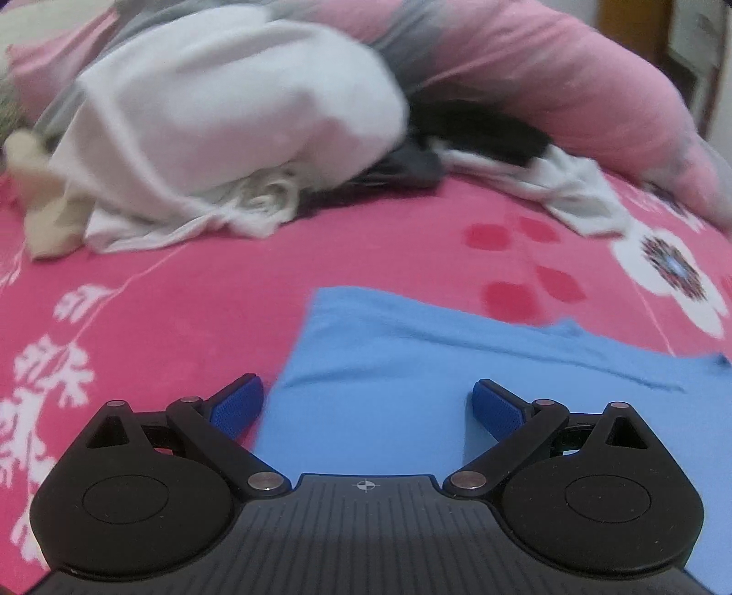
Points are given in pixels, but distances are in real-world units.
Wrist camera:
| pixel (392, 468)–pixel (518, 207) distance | 32 cm |
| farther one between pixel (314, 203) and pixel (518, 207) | Pixel (518, 207) |
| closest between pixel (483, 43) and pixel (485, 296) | Pixel (485, 296) |
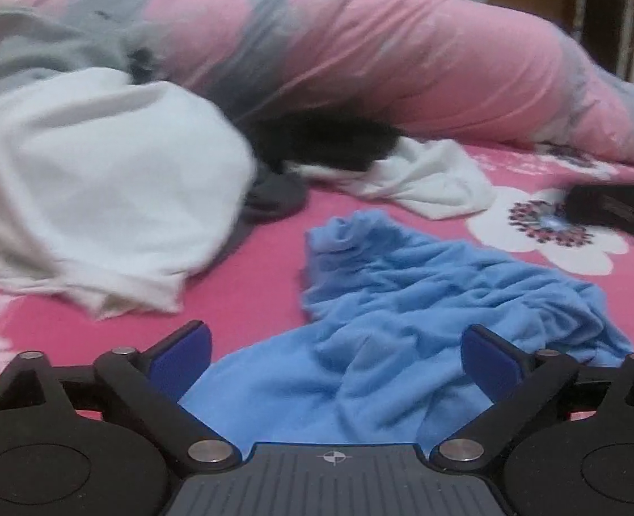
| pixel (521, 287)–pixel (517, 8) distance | 235 cm |
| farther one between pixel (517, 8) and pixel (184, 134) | Pixel (517, 8) |
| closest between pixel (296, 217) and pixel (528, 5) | Pixel (296, 217) |
